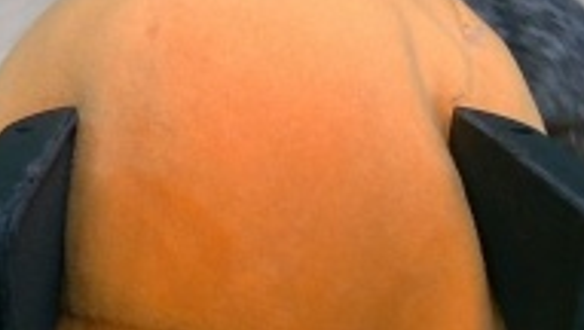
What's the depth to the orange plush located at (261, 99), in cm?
8.7 cm
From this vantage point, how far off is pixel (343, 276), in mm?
85 mm
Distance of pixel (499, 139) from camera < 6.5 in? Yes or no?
yes
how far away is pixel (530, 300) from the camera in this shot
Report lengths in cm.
8.4 cm
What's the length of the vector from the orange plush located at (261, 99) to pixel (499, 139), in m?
0.031 m
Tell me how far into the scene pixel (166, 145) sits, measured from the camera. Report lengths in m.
0.085 m
